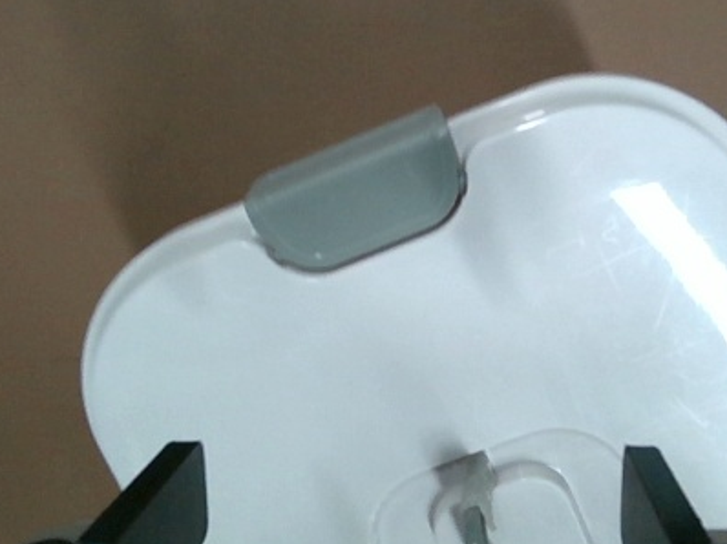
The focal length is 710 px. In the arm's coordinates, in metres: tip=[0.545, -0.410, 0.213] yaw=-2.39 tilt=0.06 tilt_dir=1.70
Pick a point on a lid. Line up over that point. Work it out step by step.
Lid: pixel (590, 229)
Spot straight below the gripper: (441, 361)
Gap right in the image ≈ 0.052 m
Gap up in the image ≈ 0.048 m
Image right, in the arm's axes = (cos(yaw), sin(yaw)) = (cos(-2.39), sin(-2.39)) = (-0.731, -0.683)
Image up, in the arm's axes = (-sin(yaw), cos(yaw)) = (0.683, -0.731)
Move = gap right × image right + gap up × image up = 0.052 × (-0.731, -0.683) + 0.048 × (0.683, -0.731) = (-0.005, -0.071) m
Goal = tip + move = (0.545, -0.410) + (-0.005, -0.071) = (0.540, -0.481) m
Length of the move = √((-0.005)² + (-0.071)²) = 0.071 m
Lined up before the move (within 0.02 m)? 0.071 ≥ 0.02, so no
